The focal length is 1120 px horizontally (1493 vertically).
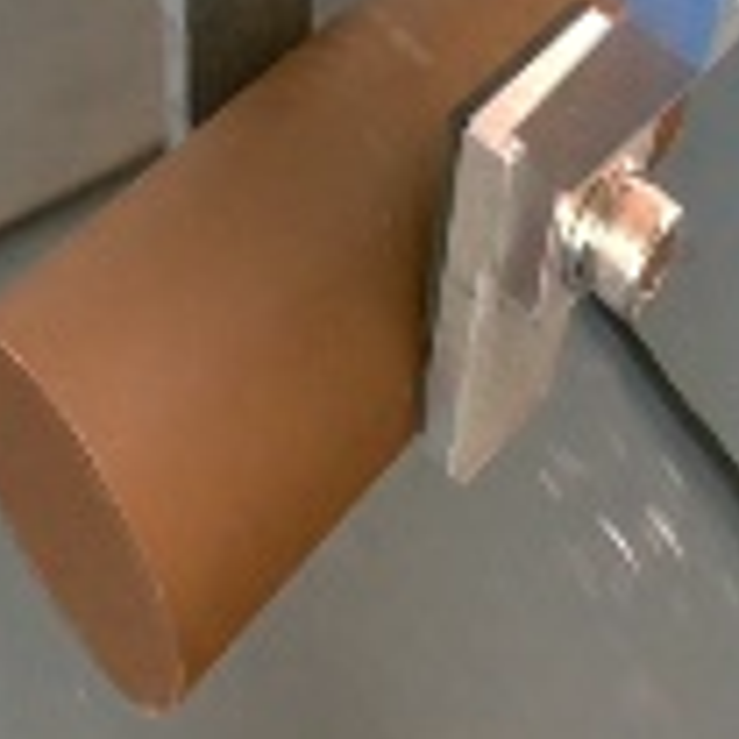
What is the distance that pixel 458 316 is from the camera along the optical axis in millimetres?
126

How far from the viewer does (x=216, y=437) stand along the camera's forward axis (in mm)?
122

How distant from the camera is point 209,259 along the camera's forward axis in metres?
0.127

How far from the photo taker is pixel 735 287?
36.2 centimetres

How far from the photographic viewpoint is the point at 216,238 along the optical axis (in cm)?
12.8

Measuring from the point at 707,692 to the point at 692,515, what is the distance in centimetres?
4.7

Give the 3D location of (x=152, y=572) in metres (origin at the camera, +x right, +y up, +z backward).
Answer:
(-0.023, -0.016, -0.116)

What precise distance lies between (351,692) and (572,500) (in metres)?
0.088

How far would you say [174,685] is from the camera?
0.408ft

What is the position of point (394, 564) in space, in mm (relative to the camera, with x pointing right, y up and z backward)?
(7, -44, -334)

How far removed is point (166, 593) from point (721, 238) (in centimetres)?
28.6

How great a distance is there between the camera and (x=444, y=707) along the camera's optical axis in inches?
12.35

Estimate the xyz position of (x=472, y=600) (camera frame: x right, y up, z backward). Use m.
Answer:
(0.030, -0.052, -0.331)

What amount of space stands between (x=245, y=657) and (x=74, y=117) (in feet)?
0.507

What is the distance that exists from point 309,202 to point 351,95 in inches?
0.57

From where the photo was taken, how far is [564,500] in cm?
35.2

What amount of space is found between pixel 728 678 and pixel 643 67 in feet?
0.792

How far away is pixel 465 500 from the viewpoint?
34.7 centimetres
